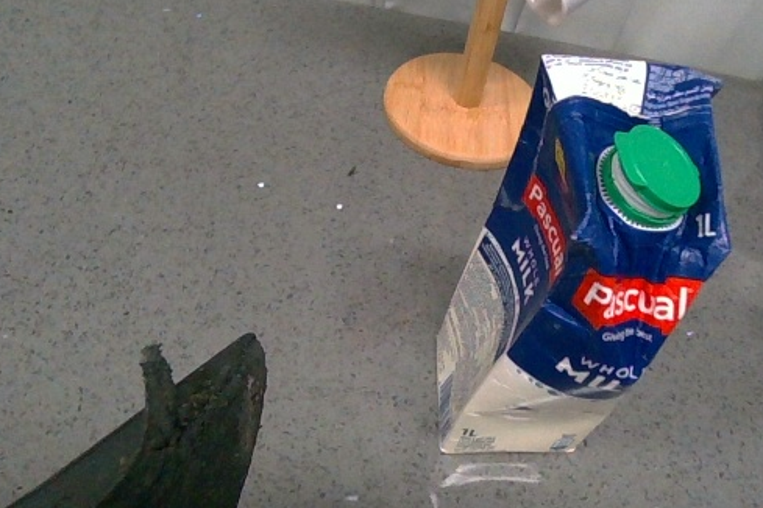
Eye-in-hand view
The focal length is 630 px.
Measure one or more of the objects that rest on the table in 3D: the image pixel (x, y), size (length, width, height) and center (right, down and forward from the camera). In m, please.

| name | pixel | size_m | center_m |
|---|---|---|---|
| blue milk carton | [606, 223] | [0.084, 0.065, 0.203] | [0.071, 0.030, 0.258] |

